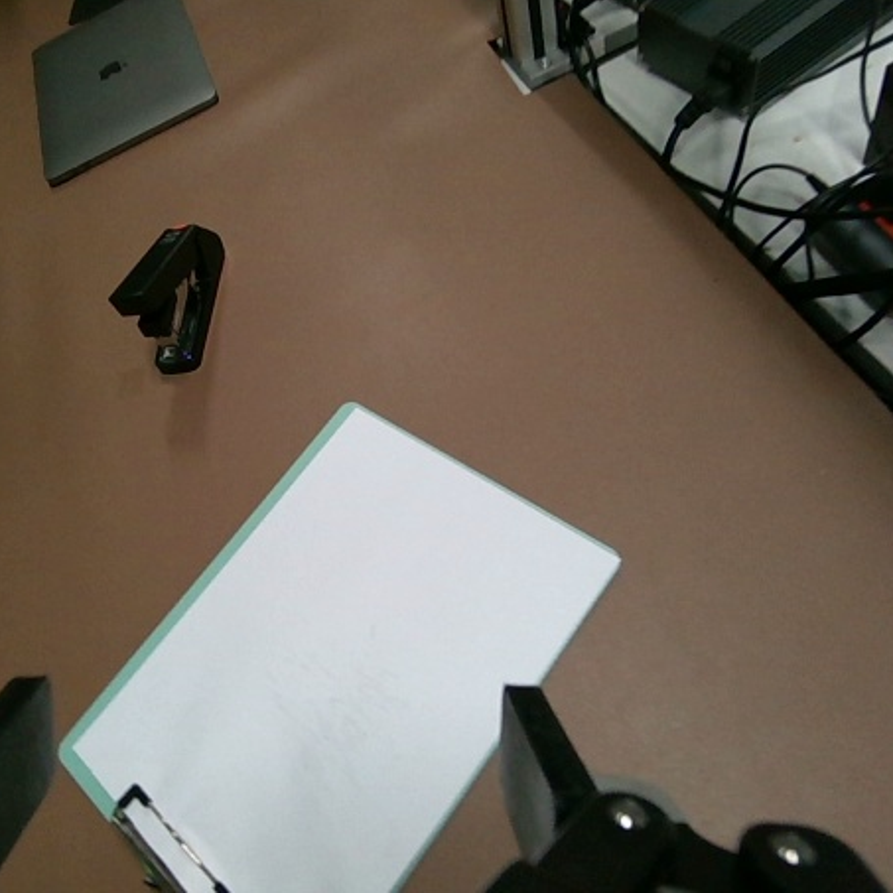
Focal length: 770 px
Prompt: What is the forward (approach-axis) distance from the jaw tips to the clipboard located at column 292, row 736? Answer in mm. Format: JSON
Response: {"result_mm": 269}

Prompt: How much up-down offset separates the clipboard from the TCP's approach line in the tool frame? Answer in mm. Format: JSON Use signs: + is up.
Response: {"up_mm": -157}

